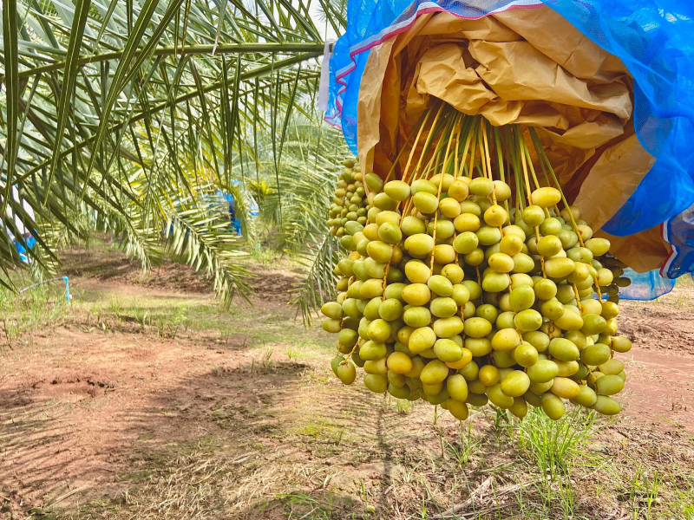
How much is the width of the brown paper wrapping near <519, 94>? Reply in plain English.
roughly 35.2 centimetres
At what distance from the camera does the brown paper wrapping near <519, 94> appear? Reply in plain English.
Depth: 83.7 centimetres.
Estimate the real-world distance between the yellow fruit stem near <441, 185> and the brown paper wrapping near <519, 94>. Reply in plain English.
Around 13.2 centimetres.
